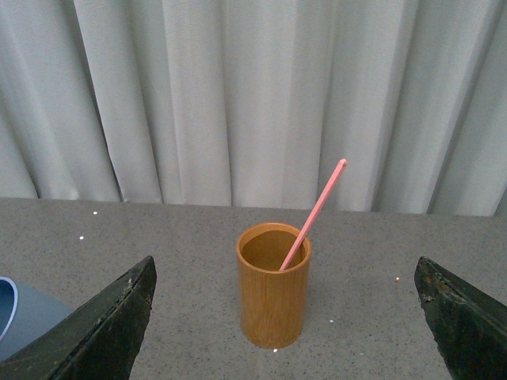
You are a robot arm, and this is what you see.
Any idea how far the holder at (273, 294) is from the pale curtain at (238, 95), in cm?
35.4
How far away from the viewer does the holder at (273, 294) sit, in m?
0.326
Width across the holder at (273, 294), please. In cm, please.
7.3
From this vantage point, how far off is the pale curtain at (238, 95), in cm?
54.5
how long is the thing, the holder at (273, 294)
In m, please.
0.147
